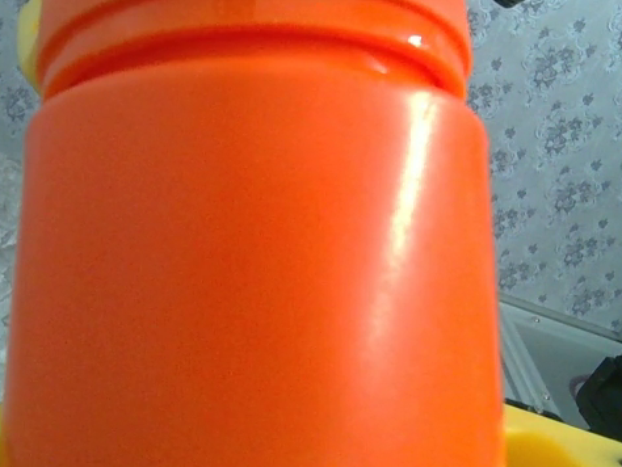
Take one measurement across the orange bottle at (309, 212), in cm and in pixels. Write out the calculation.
Actual size ~ 5.4 cm
Opposite edges: (22, 212), (490, 212)
Size in the image = 490 - 22 = 468 px
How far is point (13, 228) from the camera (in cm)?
50.3
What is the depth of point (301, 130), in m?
0.048
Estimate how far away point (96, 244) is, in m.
0.051
